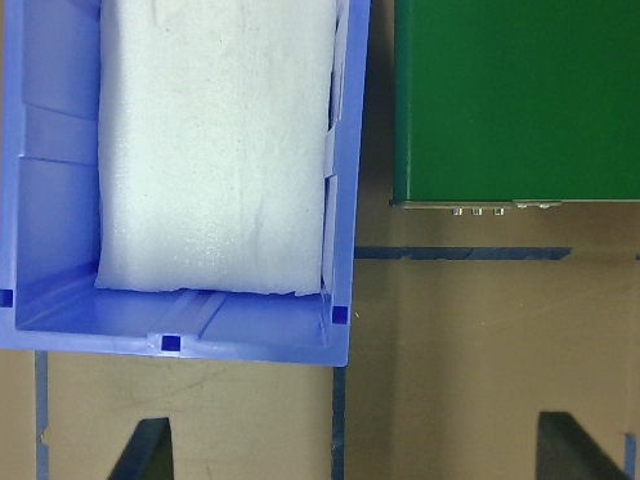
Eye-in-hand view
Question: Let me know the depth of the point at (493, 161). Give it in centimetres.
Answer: About 40.3 cm.

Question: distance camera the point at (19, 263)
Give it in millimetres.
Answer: That's 339 mm.

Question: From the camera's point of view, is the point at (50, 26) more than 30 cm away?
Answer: yes

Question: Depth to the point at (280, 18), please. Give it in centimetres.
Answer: About 42.8 cm from the camera.

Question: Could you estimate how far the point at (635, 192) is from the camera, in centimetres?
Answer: About 40.9 cm.

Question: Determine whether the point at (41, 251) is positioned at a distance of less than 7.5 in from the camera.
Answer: no

